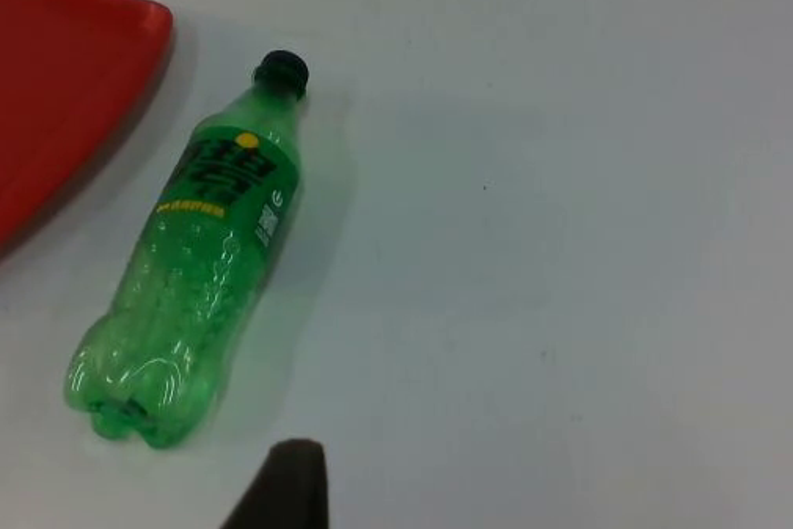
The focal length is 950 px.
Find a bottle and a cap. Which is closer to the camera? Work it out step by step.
Bottle: at (148, 368), depth ~ 40.5 cm
Cap: at (281, 69), depth ~ 54.3 cm
Compare the depths: 40.5 < 54.3
Closer to the camera: bottle
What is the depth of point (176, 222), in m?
0.445
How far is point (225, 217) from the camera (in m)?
0.447
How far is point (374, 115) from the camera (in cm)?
57.2
